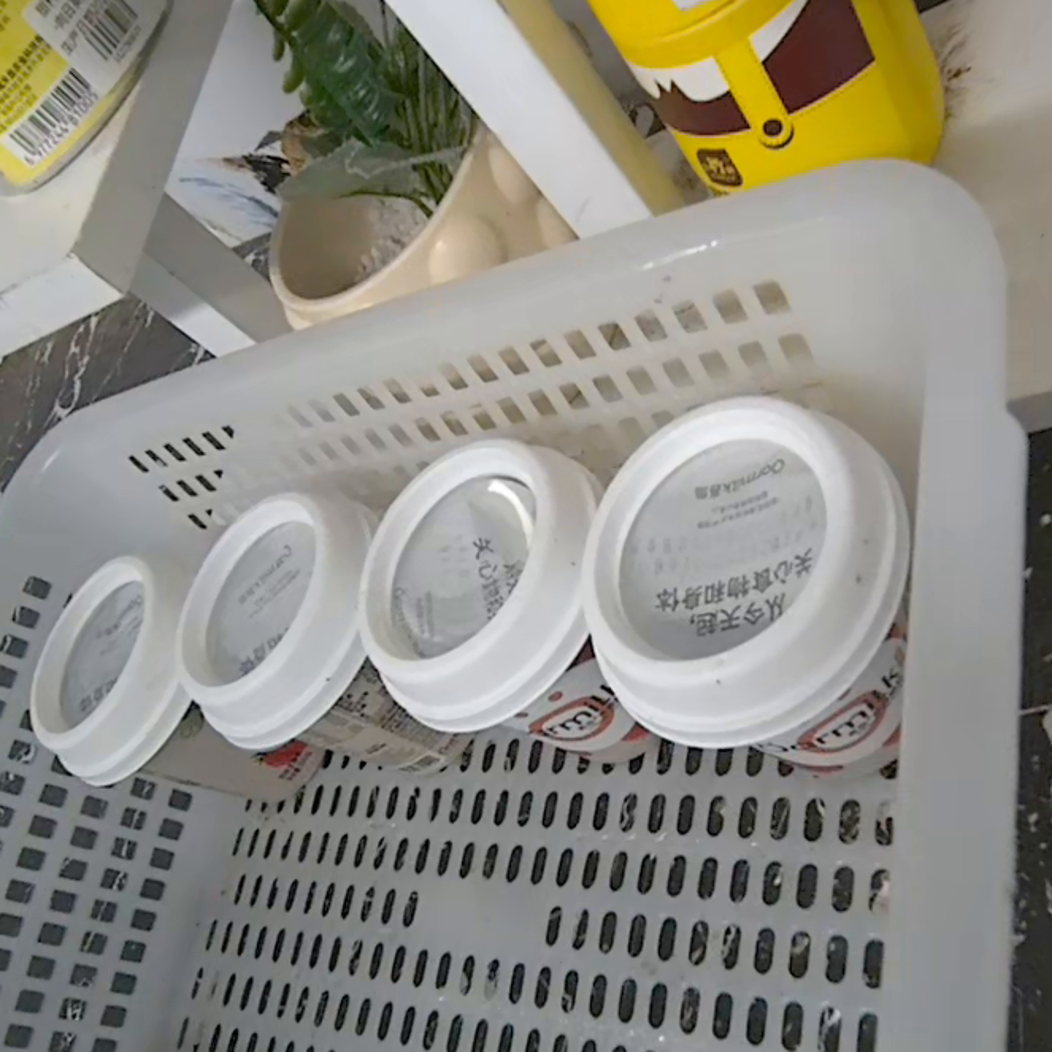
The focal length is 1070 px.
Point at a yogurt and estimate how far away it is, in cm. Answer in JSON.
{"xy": [472, 584], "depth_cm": 27.2}
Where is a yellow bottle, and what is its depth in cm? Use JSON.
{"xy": [789, 75], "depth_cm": 27.5}
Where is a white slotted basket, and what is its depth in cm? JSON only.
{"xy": [598, 1014], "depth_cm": 29.2}
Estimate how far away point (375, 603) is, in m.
0.28
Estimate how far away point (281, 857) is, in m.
0.39
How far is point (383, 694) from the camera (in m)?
0.31
